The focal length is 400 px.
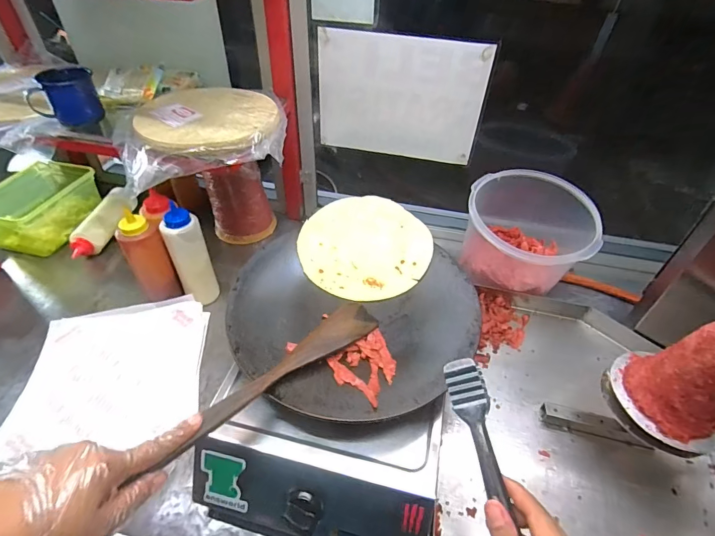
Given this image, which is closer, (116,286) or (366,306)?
(366,306)

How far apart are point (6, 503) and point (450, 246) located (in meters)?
0.777

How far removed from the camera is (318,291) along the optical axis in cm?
57.5

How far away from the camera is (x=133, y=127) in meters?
0.601

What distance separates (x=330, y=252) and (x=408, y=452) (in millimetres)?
309

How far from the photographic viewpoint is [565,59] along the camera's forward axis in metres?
1.324

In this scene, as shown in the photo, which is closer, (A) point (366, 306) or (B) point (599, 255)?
(A) point (366, 306)

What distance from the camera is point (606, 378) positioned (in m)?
0.496

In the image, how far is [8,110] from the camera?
69.6cm

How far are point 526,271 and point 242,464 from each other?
546mm

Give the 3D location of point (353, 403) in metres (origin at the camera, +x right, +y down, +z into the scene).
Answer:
(-0.005, 0.151, 0.442)

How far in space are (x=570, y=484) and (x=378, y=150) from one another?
626mm

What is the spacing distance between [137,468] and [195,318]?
1.276ft

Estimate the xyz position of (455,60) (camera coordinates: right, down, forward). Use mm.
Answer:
(162, -344, 655)

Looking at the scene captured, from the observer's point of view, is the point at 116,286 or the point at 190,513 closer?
the point at 190,513

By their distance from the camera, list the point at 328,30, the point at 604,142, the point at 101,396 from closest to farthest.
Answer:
the point at 101,396, the point at 328,30, the point at 604,142

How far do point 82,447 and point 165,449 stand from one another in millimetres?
66

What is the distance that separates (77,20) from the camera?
799 mm

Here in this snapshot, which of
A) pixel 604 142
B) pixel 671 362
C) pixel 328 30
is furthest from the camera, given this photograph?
pixel 604 142

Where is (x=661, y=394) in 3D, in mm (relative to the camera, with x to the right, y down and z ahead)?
(332, 138, 432)

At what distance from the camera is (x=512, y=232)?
801 mm

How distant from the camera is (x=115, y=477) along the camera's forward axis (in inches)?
12.47

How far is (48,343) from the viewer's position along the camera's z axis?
2.193ft
